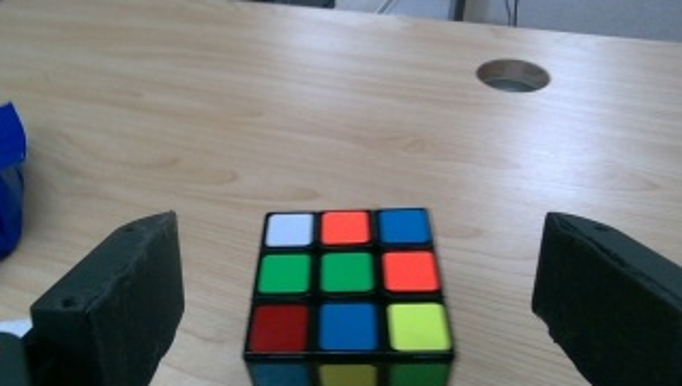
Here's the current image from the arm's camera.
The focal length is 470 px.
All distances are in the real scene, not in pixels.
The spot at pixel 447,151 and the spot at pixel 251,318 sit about 7.1 inches from each other.
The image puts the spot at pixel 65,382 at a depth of 2.5 inches.
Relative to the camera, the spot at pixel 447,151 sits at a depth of 10.8 inches.
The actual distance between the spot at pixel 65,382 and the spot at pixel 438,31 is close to 15.5 inches.
